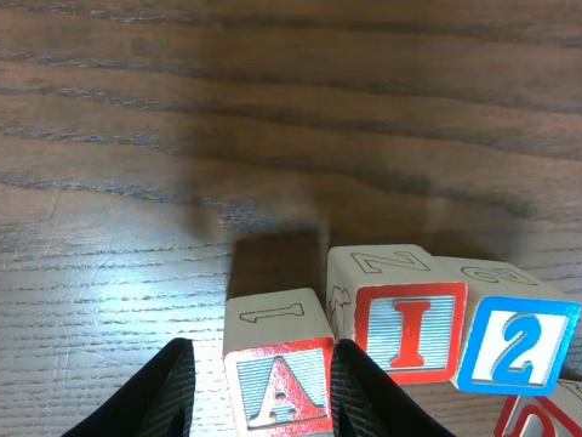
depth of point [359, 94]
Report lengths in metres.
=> It's about 0.117 m away.
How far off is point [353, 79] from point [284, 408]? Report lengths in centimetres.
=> approx 9.4 cm
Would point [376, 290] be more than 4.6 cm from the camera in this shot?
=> Yes.
